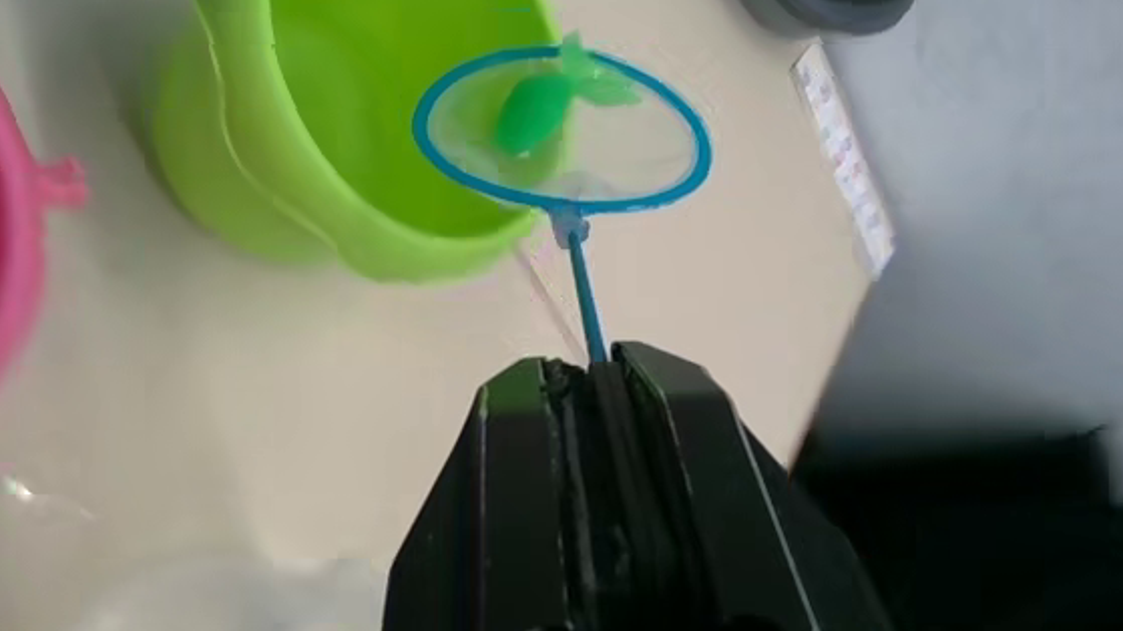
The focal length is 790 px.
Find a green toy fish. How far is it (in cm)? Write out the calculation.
Position in the image: (537, 107)
Edge pixels: (498, 117), (607, 66)
Span in pixels = sqrt((607 - 498)^2 + (117 - 66)^2) = 120 px
True span ≈ 3.3 cm
Distance from the camera = focal length * true span / span in pixels = 790 * 3.3 / 120 = 21.7 cm
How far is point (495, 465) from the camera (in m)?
0.067
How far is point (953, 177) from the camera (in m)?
0.657
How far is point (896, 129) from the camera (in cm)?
65.5
